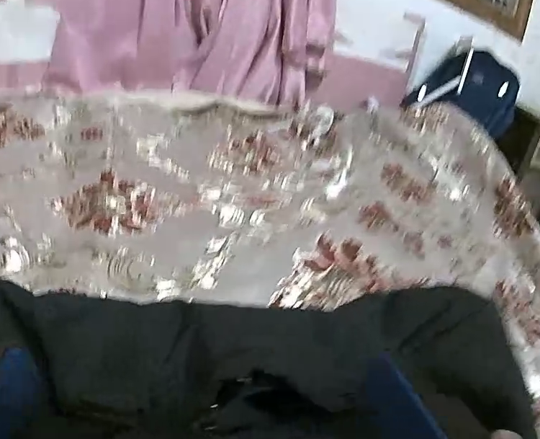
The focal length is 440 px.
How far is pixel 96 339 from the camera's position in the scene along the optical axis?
0.262 meters

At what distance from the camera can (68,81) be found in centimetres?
91.3

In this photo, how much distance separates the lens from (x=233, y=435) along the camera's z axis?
0.225 meters

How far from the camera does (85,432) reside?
0.654 ft

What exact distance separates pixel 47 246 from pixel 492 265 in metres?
0.776

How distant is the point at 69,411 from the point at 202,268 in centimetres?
22.5

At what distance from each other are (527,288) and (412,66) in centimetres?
80.5

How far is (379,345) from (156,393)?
0.174 m

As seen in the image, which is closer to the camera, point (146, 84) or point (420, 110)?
point (146, 84)

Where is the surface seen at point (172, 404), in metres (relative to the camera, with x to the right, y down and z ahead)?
(-0.053, 0.106, 0.234)

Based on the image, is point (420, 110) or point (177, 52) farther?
point (420, 110)

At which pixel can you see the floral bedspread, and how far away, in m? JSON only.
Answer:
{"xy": [77, 186], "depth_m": 0.531}

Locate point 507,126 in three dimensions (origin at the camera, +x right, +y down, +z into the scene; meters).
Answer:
(0.666, -0.253, 1.091)

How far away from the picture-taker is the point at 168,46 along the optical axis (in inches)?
37.21

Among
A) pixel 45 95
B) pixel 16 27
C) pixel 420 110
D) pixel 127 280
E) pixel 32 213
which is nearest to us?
pixel 127 280

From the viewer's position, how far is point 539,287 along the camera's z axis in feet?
2.503

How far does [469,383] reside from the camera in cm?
30.8

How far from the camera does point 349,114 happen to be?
3.876 feet
